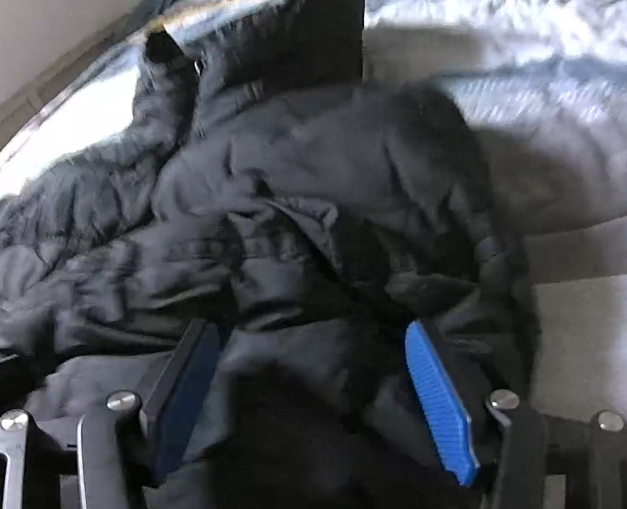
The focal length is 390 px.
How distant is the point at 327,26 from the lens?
314 millimetres

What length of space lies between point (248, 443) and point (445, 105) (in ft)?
0.575

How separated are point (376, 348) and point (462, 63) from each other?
1.080 feet

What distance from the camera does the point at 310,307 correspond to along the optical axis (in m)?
0.125

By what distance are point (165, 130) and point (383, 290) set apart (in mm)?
300

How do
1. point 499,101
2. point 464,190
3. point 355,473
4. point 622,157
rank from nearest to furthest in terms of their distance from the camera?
point 355,473 < point 464,190 < point 622,157 < point 499,101

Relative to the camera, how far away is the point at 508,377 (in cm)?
10.8

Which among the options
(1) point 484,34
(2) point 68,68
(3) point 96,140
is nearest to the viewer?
(1) point 484,34

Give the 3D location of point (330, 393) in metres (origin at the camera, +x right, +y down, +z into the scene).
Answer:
(0.005, 0.043, 0.113)

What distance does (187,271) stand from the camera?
0.460ft

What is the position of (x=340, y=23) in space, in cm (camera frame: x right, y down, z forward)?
(2.6, -21.6, 31.7)

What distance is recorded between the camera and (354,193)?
0.147 metres

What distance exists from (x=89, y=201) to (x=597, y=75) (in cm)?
47.3

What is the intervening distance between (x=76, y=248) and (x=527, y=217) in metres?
0.332

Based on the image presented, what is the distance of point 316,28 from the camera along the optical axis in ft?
1.021

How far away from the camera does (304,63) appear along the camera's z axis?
12.31 inches

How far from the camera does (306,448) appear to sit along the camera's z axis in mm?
104

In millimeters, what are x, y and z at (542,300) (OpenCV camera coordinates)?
(111, 24, 164)

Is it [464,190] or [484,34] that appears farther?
[484,34]

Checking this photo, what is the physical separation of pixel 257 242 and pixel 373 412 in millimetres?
73

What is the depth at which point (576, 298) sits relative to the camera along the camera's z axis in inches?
6.16

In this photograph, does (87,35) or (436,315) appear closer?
(436,315)

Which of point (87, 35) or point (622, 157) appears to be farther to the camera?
point (87, 35)
